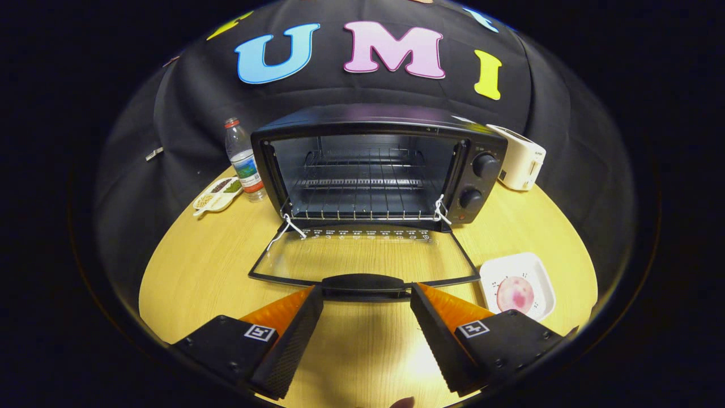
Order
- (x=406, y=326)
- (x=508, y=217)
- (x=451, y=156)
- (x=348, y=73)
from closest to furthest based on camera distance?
(x=406, y=326) → (x=451, y=156) → (x=508, y=217) → (x=348, y=73)

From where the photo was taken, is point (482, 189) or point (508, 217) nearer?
point (482, 189)

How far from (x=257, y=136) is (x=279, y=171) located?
68 mm

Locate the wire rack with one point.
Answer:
(362, 195)

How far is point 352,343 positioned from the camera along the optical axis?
6.02 inches

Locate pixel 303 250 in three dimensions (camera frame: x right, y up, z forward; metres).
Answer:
(-0.102, -0.079, 0.273)

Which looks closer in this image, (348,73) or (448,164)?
(448,164)

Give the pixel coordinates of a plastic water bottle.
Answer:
(244, 161)

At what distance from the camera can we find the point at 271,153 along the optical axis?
0.666ft

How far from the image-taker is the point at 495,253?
260 millimetres

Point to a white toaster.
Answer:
[521, 161]

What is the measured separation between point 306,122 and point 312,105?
463 millimetres

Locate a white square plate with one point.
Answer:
[541,272]

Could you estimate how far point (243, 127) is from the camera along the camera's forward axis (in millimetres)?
519

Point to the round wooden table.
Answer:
(204, 266)

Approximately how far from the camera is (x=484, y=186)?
23.6 centimetres

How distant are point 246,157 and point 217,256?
0.238 meters

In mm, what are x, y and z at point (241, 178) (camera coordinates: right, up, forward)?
(-281, 72, 328)

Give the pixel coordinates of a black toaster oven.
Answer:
(378,165)

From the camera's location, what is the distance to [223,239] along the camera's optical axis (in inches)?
11.14

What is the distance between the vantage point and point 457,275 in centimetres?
23.0

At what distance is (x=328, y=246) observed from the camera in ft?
0.931

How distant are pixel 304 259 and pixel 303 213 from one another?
3.33 inches
